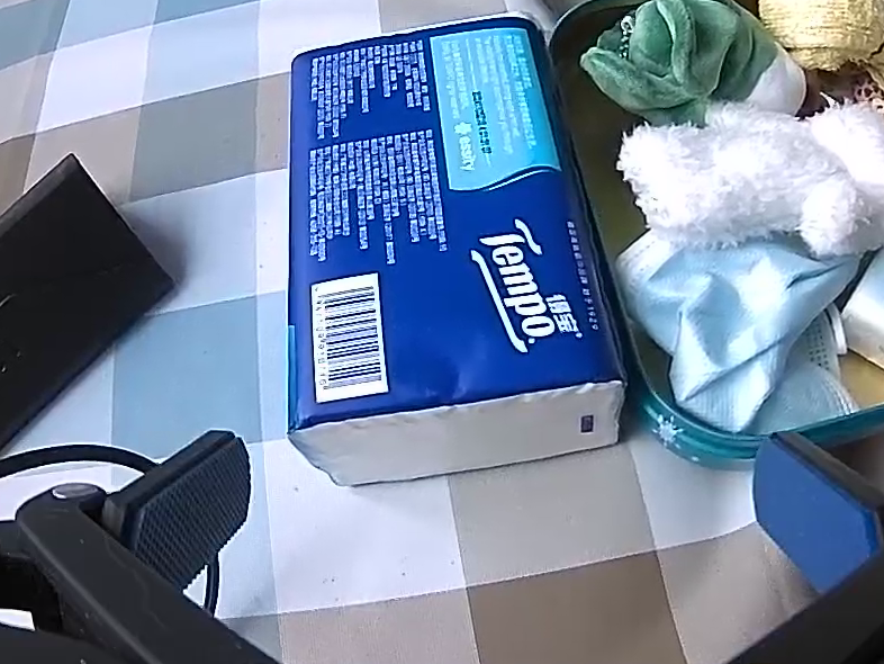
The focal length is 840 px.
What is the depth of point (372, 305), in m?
0.24
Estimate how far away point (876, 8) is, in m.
0.29
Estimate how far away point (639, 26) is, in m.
0.29
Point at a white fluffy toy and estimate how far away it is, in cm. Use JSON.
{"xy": [769, 178], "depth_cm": 25.2}
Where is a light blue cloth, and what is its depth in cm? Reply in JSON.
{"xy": [724, 313], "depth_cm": 24.9}
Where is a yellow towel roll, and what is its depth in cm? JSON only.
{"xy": [837, 3], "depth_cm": 28.8}
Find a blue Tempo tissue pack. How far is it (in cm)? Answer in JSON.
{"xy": [443, 245], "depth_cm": 24.8}
